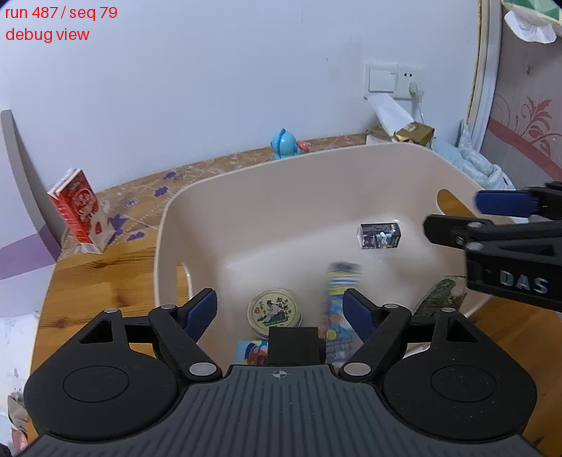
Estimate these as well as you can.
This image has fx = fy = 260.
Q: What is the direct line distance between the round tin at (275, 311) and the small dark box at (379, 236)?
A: approximately 6 inches
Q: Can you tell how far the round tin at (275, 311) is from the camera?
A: approximately 9 inches
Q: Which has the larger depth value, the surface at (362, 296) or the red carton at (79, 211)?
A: the red carton at (79, 211)
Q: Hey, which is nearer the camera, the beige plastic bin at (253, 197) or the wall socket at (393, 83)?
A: the beige plastic bin
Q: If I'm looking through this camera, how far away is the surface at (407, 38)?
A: approximately 16 inches
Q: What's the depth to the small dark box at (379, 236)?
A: approximately 12 inches
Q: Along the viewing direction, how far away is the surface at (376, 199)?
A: approximately 13 inches
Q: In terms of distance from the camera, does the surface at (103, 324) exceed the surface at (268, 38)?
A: no
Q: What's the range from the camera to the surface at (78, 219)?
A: approximately 12 inches
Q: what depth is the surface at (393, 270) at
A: approximately 11 inches
